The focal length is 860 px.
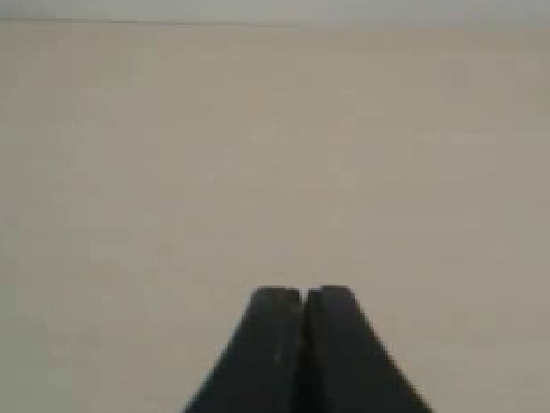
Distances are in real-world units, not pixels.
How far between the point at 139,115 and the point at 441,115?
0.653 feet

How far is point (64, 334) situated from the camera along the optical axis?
15.69 inches

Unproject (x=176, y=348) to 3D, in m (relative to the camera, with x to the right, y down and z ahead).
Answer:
(-0.043, 0.062, 0.394)

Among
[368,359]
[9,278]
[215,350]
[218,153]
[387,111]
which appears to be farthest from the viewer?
[387,111]

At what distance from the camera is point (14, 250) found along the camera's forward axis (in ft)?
1.458

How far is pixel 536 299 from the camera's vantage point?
424mm

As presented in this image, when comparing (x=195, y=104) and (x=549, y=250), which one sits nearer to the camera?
(x=549, y=250)

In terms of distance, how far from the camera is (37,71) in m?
0.606

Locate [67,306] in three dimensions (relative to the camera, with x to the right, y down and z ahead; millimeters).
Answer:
(-96, 46, 413)

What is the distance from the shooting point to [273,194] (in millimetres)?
490

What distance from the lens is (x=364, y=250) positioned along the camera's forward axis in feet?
1.483

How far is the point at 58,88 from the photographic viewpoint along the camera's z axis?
0.586 meters

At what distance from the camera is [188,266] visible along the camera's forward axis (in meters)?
0.438

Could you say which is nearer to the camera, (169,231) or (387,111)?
(169,231)

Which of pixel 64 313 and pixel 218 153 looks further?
pixel 218 153

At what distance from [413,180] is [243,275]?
130mm

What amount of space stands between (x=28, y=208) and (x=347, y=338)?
1.305 ft

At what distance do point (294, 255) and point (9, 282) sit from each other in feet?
0.454

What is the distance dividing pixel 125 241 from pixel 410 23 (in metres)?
0.339

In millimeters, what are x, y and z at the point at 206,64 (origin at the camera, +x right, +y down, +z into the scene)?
(-50, -103, 622)

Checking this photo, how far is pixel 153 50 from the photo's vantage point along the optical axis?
638 mm

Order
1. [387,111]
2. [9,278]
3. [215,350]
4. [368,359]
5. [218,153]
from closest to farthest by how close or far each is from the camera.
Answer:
[368,359] < [215,350] < [9,278] < [218,153] < [387,111]

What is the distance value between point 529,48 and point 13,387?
462 mm
